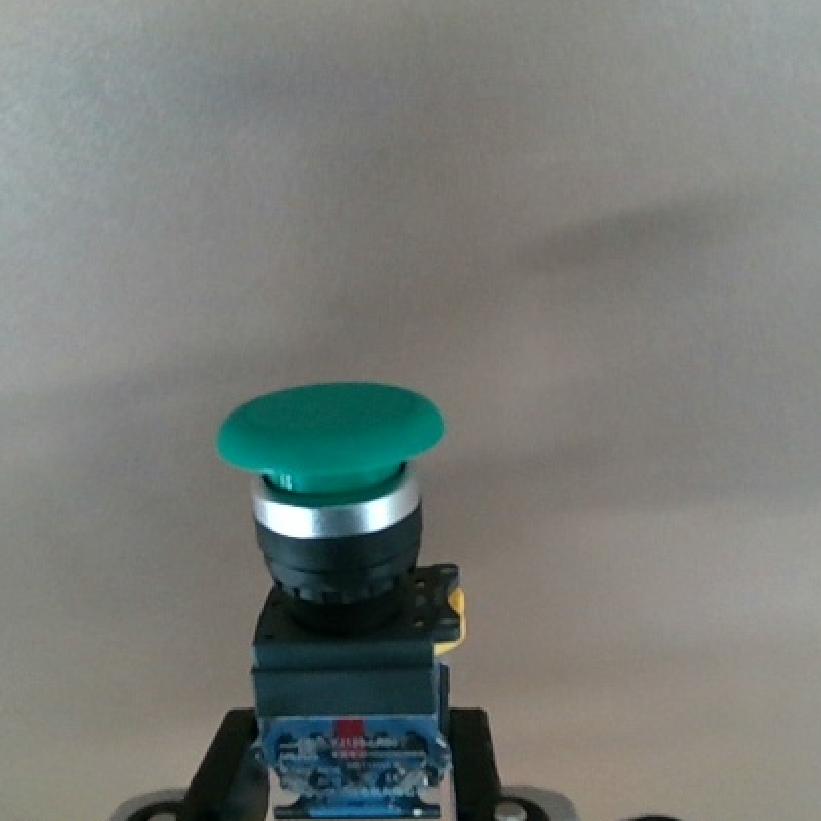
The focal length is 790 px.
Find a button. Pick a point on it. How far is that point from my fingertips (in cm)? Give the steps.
Where the fingertips would meet: pixel (354, 749), depth ≈ 16.4 cm
Button: pixel (331, 436), depth ≈ 13.1 cm
Ahead = object depth - fingertip depth = 13.1 - 16.4 = -3.3 cm
Right of the fingertips ≈ -0.2 cm
Down from the fingertips ≈ -6.4 cm
Straight-line distance = √(ahead² + right² + down²) = √((-3.3)² + (-0.2)² + (-6.4)²) = 7.2 cm
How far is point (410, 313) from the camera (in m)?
0.20
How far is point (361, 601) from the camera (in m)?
0.14
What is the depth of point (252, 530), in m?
0.26
